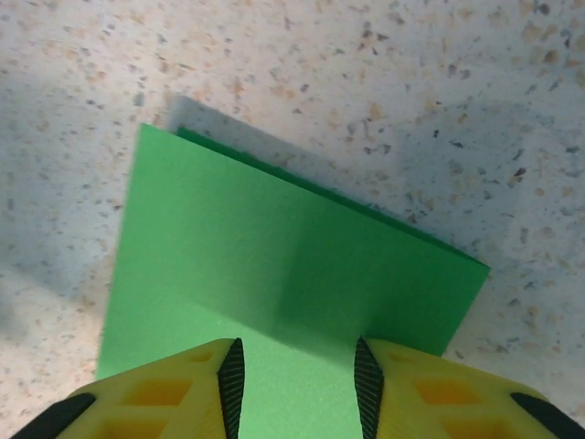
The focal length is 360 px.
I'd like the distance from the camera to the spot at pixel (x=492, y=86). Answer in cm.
8.0cm

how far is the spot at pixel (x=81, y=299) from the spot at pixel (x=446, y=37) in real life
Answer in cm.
15.7cm

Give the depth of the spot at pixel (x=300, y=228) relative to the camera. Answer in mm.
95mm

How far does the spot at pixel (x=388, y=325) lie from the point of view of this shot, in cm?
9.3cm

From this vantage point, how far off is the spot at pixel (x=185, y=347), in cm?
11.8cm

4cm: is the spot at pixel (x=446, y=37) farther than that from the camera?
Yes

